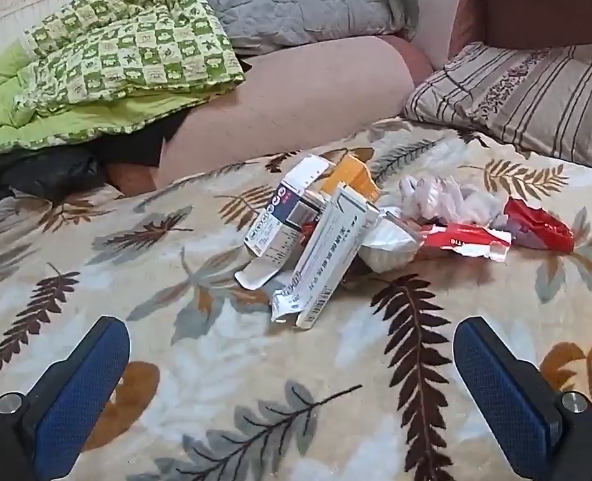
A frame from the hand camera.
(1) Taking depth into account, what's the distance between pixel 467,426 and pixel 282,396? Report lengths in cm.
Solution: 12.3
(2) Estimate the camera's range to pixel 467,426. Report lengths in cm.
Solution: 20.1
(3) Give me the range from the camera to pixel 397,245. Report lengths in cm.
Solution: 30.5
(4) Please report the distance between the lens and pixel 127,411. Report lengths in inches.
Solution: 9.4
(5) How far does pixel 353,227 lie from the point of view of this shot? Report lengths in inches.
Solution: 11.0
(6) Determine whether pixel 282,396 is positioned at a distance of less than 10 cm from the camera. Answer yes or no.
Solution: no
